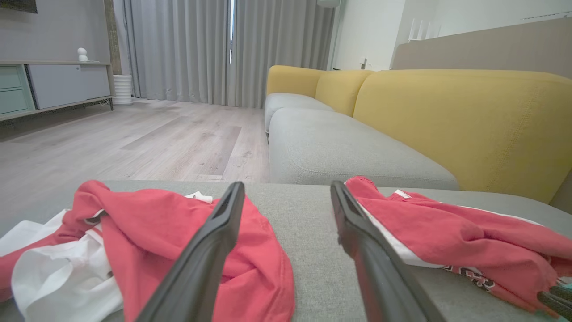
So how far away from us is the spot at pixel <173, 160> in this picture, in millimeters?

1343

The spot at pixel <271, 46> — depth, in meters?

3.199

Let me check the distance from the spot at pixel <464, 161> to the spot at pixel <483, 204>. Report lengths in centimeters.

33.4

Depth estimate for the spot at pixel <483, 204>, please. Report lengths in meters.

0.444

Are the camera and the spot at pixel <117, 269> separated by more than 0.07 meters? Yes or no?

Yes.

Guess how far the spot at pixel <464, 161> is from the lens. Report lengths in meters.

0.709

